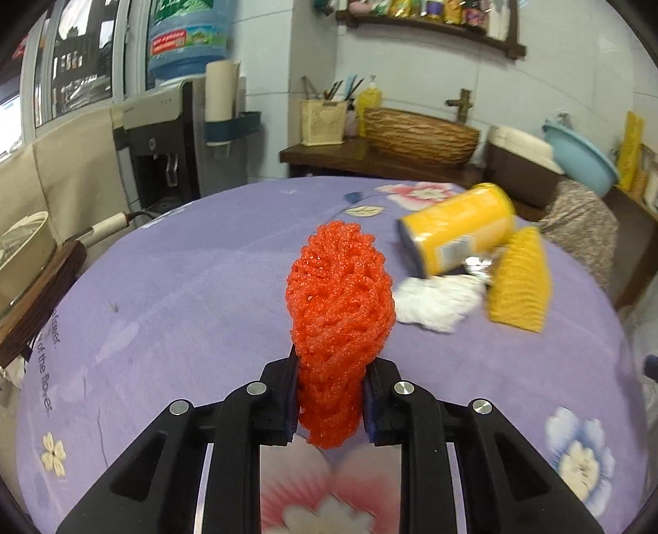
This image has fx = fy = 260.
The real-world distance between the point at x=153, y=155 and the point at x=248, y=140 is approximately 12.8 inches.
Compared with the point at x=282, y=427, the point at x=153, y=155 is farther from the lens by 20.7 inches.
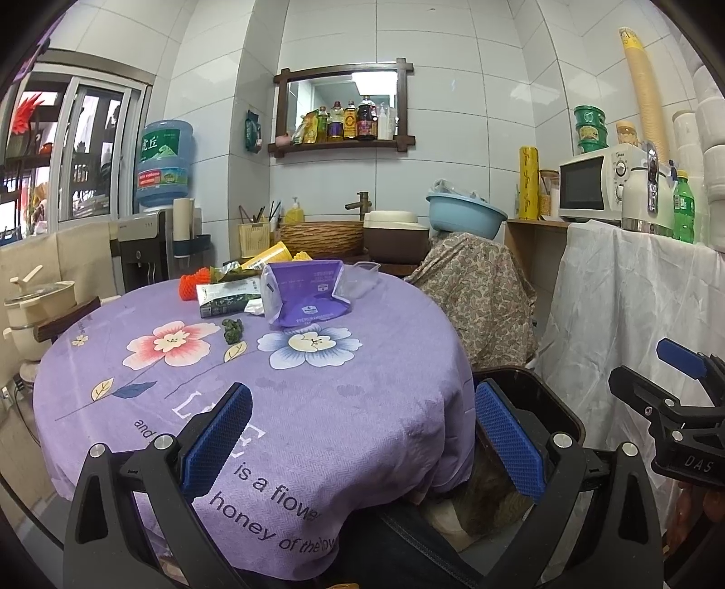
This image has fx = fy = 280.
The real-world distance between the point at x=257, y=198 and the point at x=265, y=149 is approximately 11.7 inches.
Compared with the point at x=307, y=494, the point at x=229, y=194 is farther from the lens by 34.6 inches.
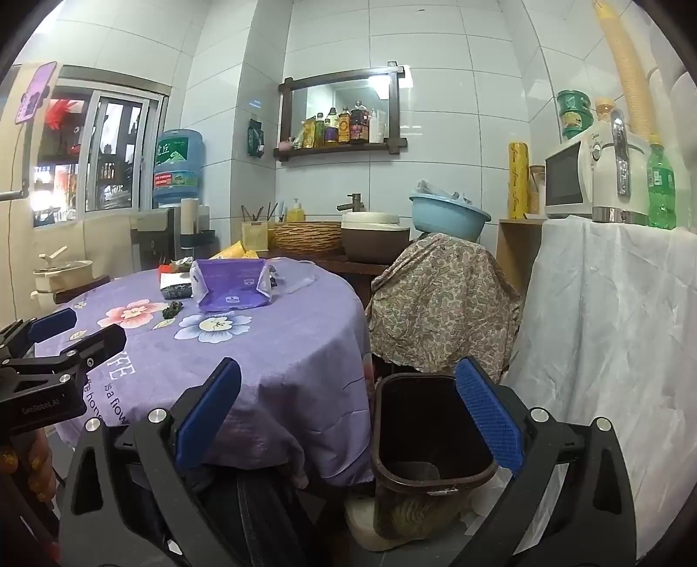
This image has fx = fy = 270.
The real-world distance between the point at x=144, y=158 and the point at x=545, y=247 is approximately 72.3 inches.
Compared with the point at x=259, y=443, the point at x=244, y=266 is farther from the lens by 9.0 inches.
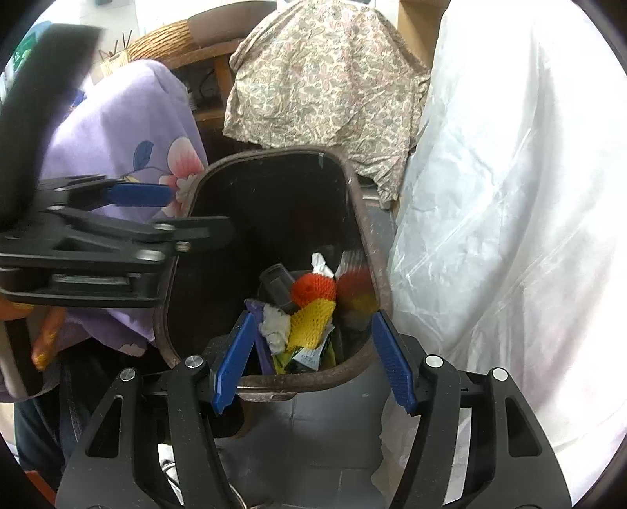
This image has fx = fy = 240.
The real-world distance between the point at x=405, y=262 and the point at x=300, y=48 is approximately 23.5 inches.
